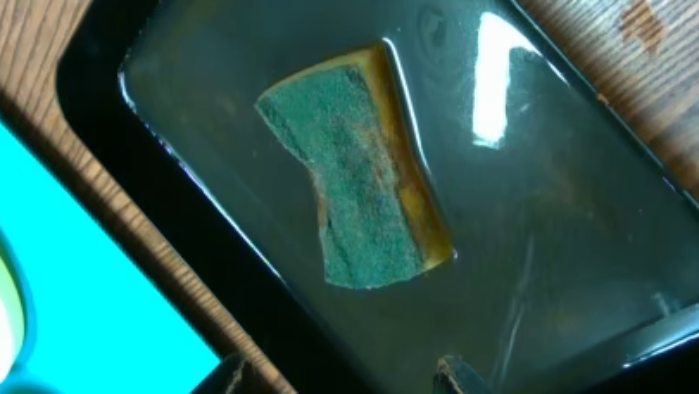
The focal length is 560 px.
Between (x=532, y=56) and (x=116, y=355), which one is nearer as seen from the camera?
(x=532, y=56)

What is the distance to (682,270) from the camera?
209 millimetres

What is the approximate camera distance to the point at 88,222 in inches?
13.05

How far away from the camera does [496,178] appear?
226 millimetres

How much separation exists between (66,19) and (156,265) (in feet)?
0.486

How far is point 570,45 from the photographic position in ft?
0.660

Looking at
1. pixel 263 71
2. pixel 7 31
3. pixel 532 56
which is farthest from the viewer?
pixel 7 31

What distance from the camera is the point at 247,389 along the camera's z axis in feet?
0.294

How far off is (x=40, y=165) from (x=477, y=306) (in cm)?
26.4

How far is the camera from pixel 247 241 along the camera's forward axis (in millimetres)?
292

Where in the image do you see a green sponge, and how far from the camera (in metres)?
(356,182), 0.228 metres

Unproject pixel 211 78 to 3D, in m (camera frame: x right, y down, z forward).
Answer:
(-0.066, -0.057, 0.267)

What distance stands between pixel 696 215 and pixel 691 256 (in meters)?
0.017

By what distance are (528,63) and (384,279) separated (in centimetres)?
10.3

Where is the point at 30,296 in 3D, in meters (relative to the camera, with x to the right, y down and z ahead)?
(-0.231, 0.072, 0.403)

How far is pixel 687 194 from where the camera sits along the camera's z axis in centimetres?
18.6

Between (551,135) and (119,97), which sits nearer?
(551,135)

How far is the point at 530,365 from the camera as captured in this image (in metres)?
0.249
